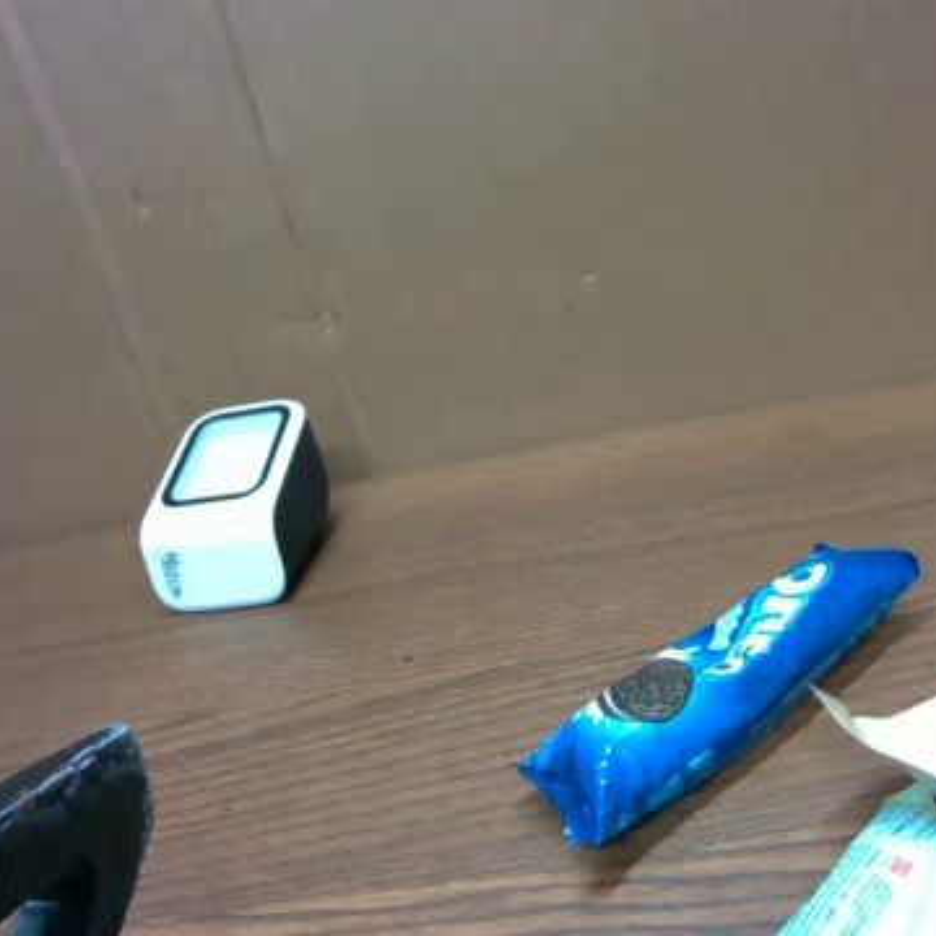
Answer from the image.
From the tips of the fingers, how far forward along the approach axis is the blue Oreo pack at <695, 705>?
17.6 centimetres
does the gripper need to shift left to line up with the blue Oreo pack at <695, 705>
no
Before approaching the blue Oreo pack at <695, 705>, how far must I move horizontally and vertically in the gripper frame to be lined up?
right by 5.2 centimetres, down by 14.1 centimetres
